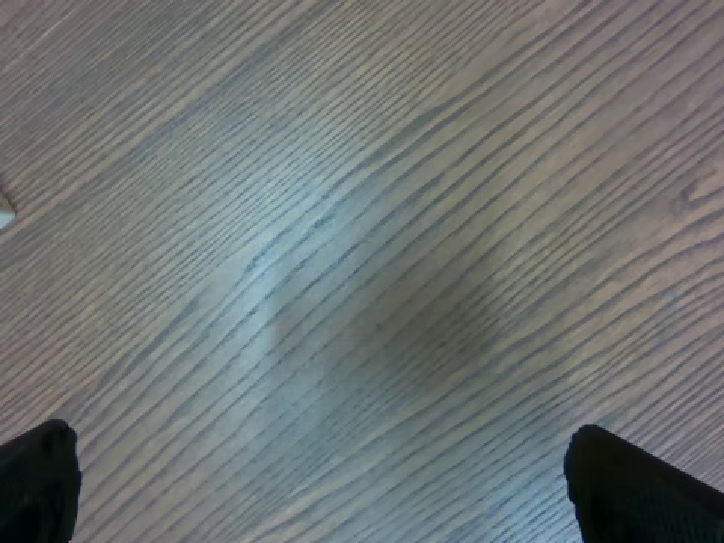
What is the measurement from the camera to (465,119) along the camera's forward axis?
0.873ft

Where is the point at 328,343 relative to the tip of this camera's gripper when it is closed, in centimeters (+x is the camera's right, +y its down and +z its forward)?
(-1.3, 0.5, 17.4)

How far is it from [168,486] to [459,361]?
17.8cm

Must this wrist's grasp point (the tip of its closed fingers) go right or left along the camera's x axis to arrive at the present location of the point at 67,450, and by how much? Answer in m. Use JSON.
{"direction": "left", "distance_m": 0.049}

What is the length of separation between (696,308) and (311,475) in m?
0.226

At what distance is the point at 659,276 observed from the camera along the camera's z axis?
0.880ft

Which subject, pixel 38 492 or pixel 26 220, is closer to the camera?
pixel 38 492

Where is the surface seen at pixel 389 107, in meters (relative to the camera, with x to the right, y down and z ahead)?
(0.015, -0.089, 0.266)

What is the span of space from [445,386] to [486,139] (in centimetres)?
13.5

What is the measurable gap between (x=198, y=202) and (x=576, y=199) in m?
0.205

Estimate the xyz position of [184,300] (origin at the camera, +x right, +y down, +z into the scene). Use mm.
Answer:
(-99, 16, 268)

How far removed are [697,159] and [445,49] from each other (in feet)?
0.477

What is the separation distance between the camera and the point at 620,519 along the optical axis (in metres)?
0.083

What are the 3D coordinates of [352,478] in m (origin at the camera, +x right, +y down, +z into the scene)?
(-0.006, 0.115, 0.270)

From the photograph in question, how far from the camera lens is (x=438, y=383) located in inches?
10.60

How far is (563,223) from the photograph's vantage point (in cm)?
26.8

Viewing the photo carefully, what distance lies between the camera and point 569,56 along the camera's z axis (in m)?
0.265

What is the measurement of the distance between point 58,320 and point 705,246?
14.05 inches

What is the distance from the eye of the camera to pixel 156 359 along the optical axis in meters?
0.269

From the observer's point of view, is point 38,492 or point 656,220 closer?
point 38,492

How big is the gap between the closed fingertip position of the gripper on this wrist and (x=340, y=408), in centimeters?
18.0

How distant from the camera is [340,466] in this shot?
10.64 inches

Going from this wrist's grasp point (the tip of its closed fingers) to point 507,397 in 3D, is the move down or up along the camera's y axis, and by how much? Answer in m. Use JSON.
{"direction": "down", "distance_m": 0.034}

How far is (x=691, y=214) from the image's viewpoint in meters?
0.268
